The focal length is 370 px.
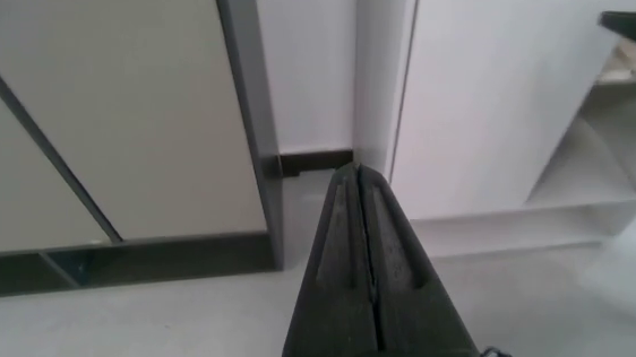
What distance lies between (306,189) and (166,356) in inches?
19.76

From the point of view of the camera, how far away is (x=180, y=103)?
48.7 cm

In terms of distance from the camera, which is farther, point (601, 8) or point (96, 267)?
point (96, 267)

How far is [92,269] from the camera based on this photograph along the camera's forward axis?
0.79m

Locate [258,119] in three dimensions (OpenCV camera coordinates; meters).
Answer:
(-0.093, -0.094, 0.592)

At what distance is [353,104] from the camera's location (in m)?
0.88

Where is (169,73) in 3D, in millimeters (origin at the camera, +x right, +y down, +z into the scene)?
(-181, -127, 457)

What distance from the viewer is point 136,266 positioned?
2.603 ft

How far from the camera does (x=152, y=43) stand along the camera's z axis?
1.407ft

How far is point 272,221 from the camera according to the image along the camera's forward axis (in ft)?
2.22

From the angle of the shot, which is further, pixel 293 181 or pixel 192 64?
pixel 293 181

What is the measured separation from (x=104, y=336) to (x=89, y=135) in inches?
17.86

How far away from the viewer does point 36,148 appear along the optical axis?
515mm

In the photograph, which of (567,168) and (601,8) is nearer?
(601,8)

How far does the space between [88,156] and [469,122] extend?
56.5 centimetres

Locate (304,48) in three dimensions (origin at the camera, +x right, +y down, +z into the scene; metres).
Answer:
(-0.026, -0.274, 0.783)

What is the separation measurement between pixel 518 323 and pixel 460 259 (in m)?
0.18

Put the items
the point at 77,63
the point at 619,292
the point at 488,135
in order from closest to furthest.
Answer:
the point at 77,63
the point at 488,135
the point at 619,292

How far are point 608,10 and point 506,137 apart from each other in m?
0.21

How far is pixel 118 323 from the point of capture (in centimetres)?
74.6

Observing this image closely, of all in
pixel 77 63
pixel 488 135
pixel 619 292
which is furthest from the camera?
pixel 619 292

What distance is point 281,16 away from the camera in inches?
28.93

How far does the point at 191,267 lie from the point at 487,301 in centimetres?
64.4
